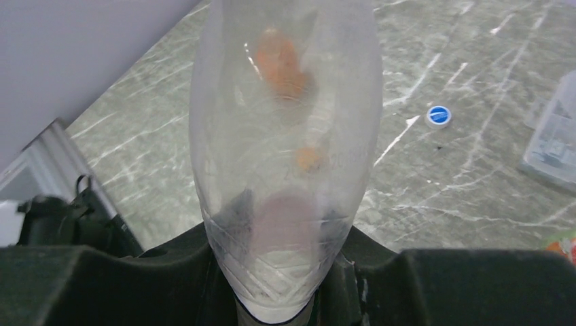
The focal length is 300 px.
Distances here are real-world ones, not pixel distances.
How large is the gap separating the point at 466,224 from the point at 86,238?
0.518 meters

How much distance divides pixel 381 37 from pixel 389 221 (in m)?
0.301

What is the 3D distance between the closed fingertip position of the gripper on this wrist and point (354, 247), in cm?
7.4

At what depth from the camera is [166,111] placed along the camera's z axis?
544 millimetres

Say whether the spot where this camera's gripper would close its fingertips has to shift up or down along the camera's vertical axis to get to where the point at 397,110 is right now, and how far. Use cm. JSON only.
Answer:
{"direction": "up", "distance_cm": 9.5}

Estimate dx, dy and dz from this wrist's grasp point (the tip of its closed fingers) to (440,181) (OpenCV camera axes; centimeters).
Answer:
(20.2, 0.8, 24.2)

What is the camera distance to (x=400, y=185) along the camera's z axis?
0.402 m

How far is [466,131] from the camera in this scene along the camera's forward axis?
405 millimetres

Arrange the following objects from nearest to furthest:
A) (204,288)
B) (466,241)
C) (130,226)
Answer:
(204,288) → (466,241) → (130,226)

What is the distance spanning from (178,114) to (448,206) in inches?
18.10

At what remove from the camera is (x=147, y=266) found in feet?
0.142

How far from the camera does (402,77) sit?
45.4 centimetres

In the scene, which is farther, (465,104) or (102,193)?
(102,193)

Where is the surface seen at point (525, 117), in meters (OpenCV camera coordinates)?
(0.313, -0.060, 0.393)

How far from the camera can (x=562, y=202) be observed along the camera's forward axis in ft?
1.152

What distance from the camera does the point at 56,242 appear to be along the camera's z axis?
36.3 cm

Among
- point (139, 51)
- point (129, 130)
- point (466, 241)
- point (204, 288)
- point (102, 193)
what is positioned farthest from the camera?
point (139, 51)

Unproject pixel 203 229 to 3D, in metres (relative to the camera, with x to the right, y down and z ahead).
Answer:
(-0.029, 0.022, 0.094)

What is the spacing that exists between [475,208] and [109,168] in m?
0.588

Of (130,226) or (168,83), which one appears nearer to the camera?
(130,226)

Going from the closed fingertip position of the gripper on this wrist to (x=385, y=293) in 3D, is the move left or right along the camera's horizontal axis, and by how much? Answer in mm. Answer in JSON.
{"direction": "right", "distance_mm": 18}

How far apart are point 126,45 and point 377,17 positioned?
1.619 feet

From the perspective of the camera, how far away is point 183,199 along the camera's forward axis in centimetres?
47.3

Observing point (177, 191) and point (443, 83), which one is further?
point (177, 191)

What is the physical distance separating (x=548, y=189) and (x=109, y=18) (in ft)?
2.449

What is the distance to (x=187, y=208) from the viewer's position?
0.466 m

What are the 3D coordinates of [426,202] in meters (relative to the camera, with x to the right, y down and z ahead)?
(0.176, 0.053, 0.387)
